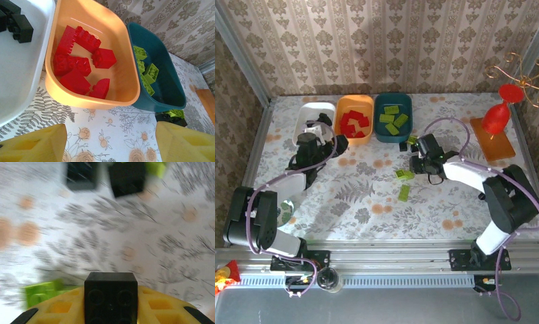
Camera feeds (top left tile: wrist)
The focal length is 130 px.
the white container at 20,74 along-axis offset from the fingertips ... 11 cm
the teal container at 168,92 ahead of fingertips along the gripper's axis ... 24 cm
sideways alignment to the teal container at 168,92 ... right by 16 cm
